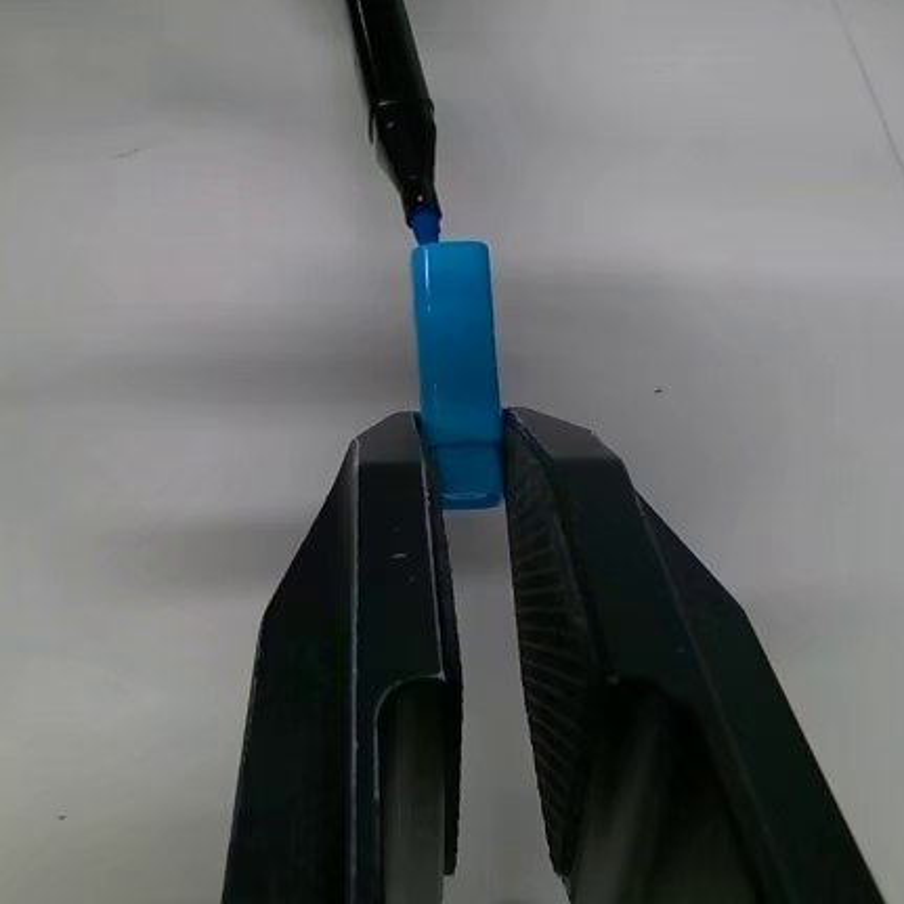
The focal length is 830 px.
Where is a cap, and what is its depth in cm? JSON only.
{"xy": [449, 366], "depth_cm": 10.0}
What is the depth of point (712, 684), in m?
0.06
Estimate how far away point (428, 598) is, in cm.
6.5
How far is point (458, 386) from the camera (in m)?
0.10
